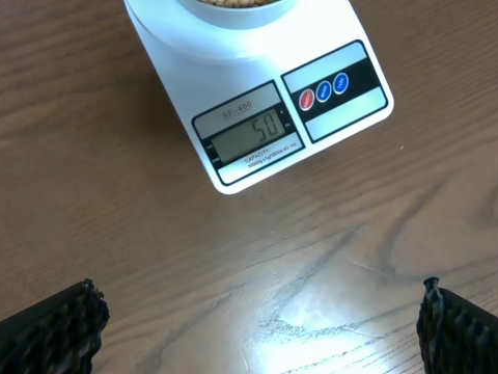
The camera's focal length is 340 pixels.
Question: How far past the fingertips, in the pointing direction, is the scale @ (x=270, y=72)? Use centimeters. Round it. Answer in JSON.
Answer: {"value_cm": 19}

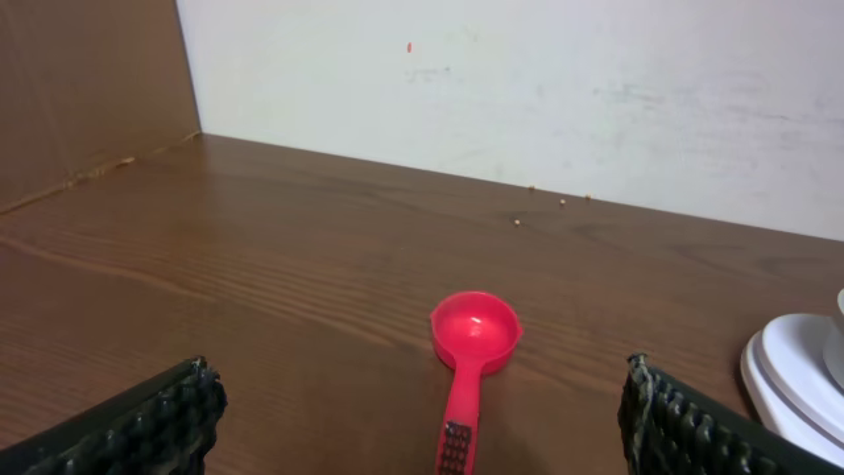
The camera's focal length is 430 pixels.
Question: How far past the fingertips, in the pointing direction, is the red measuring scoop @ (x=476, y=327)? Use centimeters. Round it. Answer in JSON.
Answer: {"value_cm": 19}

